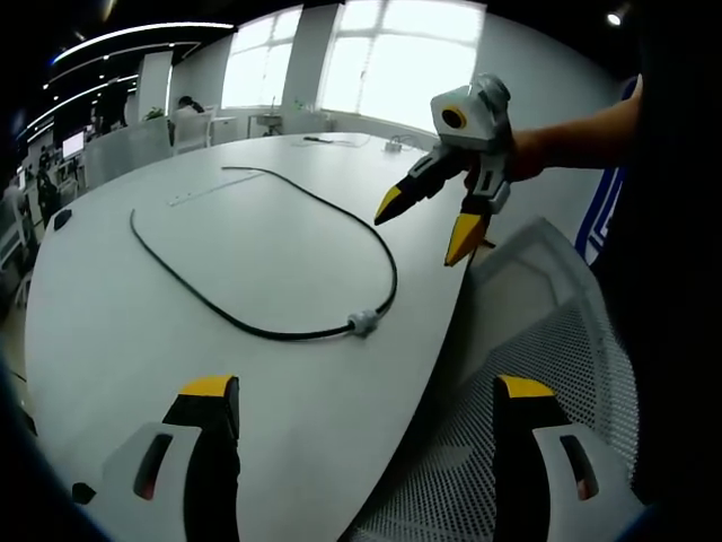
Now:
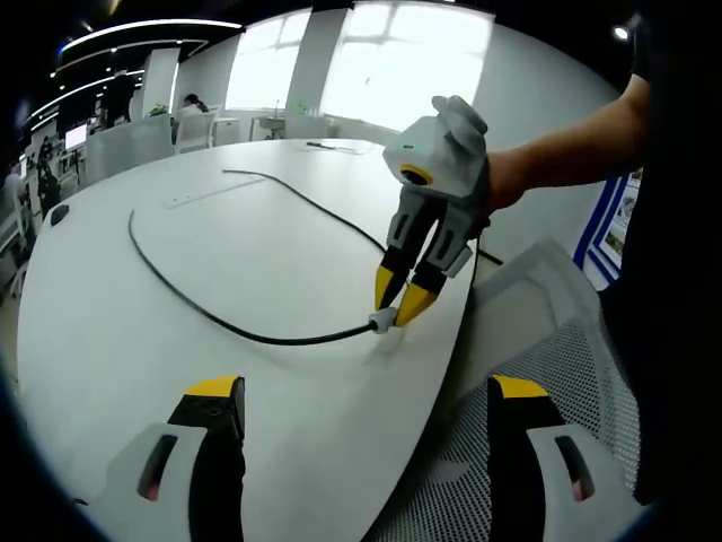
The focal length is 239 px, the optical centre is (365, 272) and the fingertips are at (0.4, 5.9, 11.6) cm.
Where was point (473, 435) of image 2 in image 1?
[474, 419]
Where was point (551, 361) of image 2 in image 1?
[549, 343]
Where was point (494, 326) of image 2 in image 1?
[492, 308]
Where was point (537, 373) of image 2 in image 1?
[536, 355]
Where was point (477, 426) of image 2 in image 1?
[479, 411]
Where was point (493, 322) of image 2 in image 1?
[491, 302]
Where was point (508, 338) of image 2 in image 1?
[506, 318]
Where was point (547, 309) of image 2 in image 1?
[547, 289]
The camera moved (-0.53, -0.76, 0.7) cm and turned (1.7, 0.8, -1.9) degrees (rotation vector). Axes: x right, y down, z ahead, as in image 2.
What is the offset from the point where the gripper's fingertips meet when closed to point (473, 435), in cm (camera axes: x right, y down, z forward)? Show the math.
In image 1: (474, 419)
Lens distortion: too large to triangulate
Depth ≈ 16.7 cm
Right of the camera ≈ 10.0 cm
Down from the camera ≈ 15.1 cm
From the fingertips = (right, down, depth) − fingertips = (10.0, 15.1, 16.7) − (0.4, 5.9, 11.6) = (9.6, 9.2, 5.1) cm
Would closing now pinch that exact spot? no
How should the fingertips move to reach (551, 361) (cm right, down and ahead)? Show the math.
In image 1: (549, 343)
Lens distortion: too large to triangulate
Depth ≈ 17.2 cm
Right of the camera ≈ 18.5 cm
Down from the camera ≈ 8.9 cm
From the fingertips = (right, down, depth) − fingertips = (18.5, 8.9, 17.2) − (0.4, 5.9, 11.6) = (18.1, 3.0, 5.6) cm
Would closing now pinch that exact spot? no
